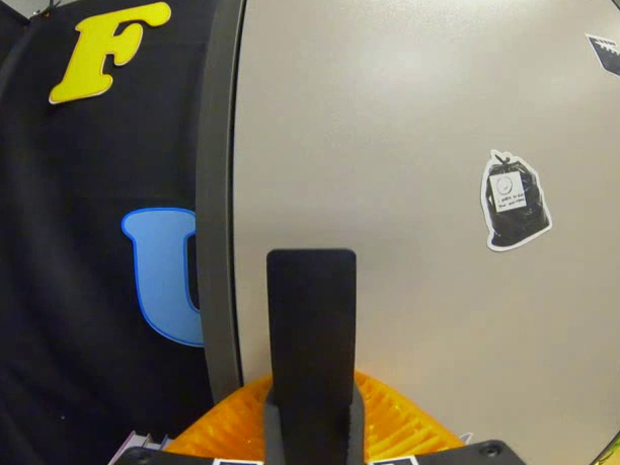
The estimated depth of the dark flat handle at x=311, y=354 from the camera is 108 mm.
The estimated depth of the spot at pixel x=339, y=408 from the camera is 107 mm.
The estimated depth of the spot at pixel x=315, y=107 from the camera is 148 mm.
